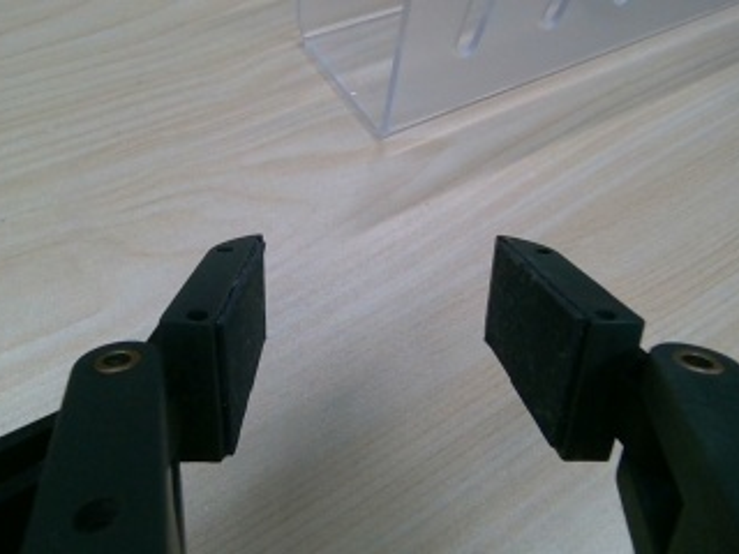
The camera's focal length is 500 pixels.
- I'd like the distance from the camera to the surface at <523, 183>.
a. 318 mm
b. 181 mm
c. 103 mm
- b
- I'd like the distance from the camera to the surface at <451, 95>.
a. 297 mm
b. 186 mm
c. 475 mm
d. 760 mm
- b
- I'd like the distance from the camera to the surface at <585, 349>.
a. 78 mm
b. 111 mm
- a
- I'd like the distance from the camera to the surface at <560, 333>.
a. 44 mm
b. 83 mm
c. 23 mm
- b
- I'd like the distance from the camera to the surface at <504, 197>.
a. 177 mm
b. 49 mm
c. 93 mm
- a
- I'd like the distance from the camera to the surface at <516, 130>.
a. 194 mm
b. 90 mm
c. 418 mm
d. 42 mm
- a
